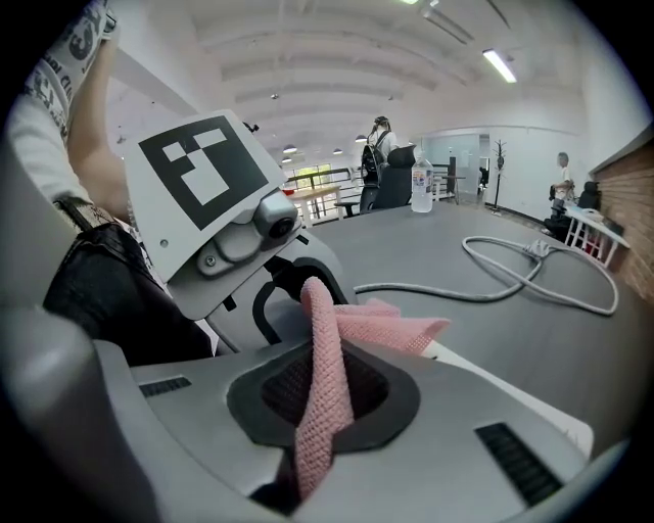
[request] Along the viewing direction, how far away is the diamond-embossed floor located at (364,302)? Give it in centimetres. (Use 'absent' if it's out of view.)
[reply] absent
[request] Locate any cloth with one point. (Use 'absent' if it's out of view.)
[reply] (327,348)
